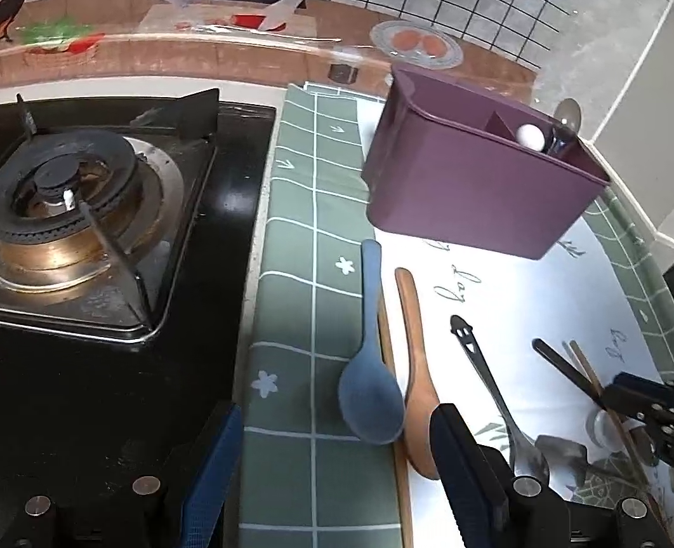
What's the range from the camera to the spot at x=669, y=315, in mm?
325
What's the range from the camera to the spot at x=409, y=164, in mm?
250
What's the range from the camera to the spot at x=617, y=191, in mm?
425
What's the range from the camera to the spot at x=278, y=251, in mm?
250
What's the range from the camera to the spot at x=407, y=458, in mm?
183
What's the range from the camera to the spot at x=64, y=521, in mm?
57
